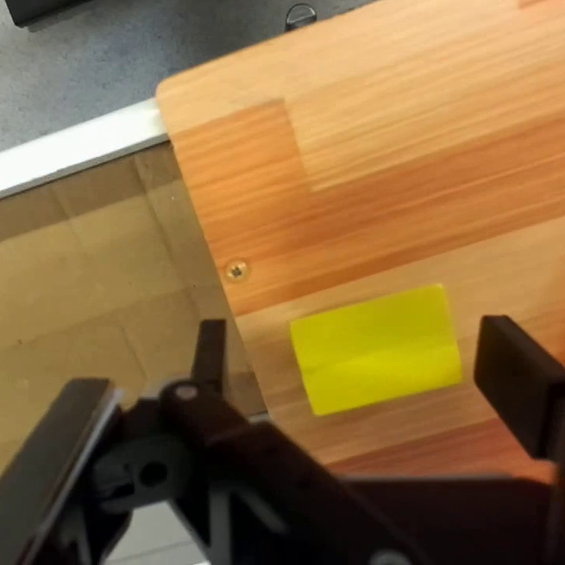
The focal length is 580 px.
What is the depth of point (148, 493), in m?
0.12
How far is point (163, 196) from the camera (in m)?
0.27
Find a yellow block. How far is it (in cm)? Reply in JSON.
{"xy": [377, 348], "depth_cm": 19.3}
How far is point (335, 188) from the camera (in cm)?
18.3
